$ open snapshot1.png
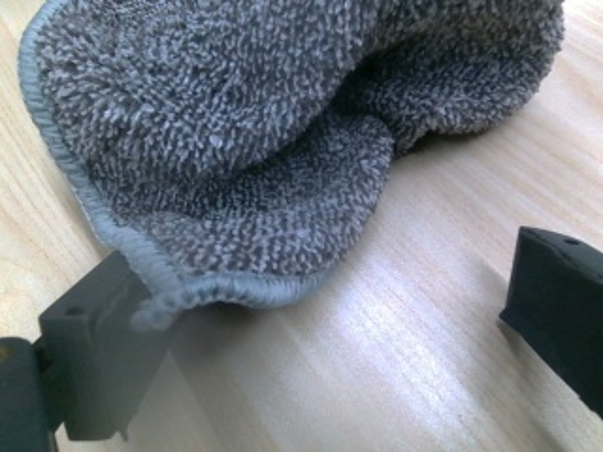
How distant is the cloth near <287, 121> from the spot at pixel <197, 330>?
5.5 cm
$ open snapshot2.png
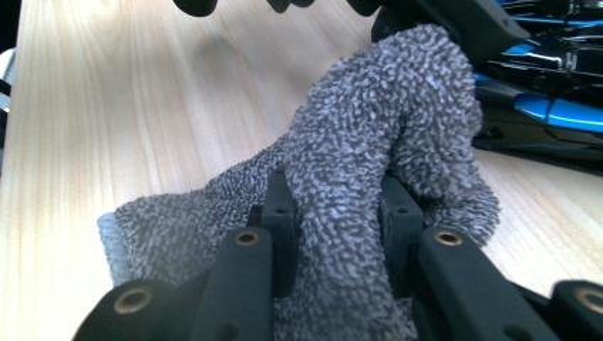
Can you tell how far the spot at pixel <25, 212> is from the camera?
15.2 cm
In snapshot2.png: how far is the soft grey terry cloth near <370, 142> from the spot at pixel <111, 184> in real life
13.5 cm
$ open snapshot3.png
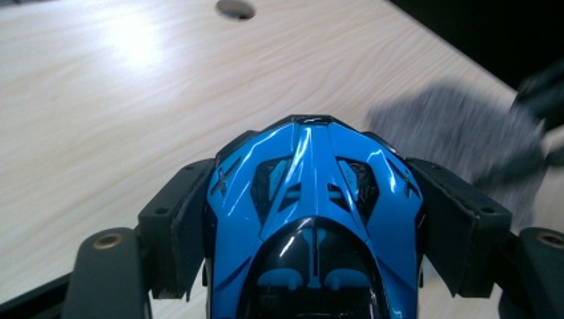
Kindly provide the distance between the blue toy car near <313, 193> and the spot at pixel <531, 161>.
17.7 cm
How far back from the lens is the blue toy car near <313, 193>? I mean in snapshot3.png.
7.4 cm
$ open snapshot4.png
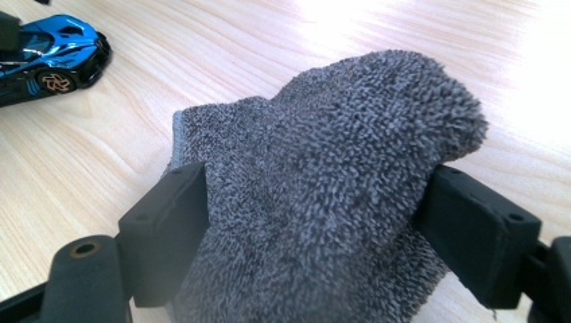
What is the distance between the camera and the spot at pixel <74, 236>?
16.5 cm
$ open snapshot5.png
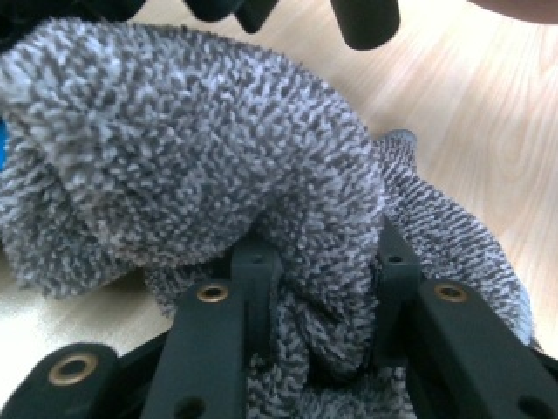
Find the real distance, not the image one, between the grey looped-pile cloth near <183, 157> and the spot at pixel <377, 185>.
3.5 cm
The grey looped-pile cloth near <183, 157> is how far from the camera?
5.9 cm
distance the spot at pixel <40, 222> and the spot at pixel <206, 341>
3.7 cm
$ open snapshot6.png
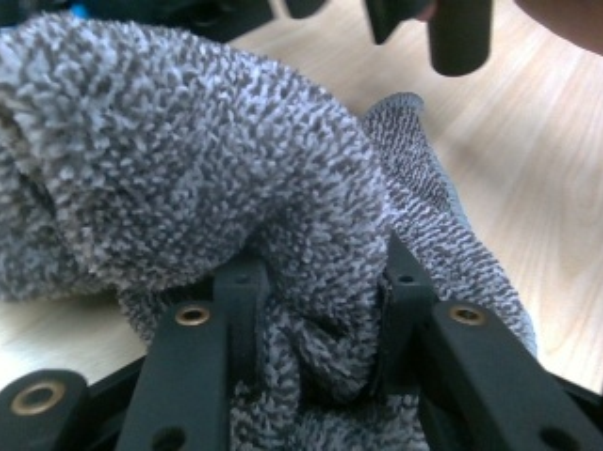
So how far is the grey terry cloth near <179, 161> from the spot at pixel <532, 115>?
24.3 cm
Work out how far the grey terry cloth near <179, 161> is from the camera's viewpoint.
5.9 cm
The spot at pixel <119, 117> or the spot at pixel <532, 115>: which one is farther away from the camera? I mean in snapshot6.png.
the spot at pixel <532, 115>
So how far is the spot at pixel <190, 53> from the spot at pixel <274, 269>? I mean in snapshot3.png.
28.5 cm
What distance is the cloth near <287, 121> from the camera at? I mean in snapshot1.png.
8.3 cm
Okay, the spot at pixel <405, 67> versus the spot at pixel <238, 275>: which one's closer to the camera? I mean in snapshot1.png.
the spot at pixel <238, 275>
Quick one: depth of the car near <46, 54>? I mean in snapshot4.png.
21.2 cm
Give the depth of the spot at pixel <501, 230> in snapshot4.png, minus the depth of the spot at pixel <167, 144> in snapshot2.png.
-9.0 cm
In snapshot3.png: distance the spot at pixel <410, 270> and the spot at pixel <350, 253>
1.6 cm
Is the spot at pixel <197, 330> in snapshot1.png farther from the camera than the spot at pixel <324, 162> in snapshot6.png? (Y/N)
Y
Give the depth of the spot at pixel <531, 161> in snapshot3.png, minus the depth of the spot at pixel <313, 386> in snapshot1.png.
8.1 cm
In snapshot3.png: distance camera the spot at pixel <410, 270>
7.0 cm
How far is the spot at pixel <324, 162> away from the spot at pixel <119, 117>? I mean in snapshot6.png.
3.2 cm
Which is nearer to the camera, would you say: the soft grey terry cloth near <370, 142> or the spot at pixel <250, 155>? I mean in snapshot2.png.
the soft grey terry cloth near <370, 142>
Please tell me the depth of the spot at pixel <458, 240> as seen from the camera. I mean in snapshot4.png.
7.6 cm
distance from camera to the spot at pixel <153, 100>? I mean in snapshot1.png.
8.2 cm
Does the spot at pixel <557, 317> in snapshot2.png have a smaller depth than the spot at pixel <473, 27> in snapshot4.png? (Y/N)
Y
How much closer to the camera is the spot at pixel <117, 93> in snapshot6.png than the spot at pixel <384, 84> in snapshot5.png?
13.6 cm
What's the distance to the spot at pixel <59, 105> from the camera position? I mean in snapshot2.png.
18.3 cm
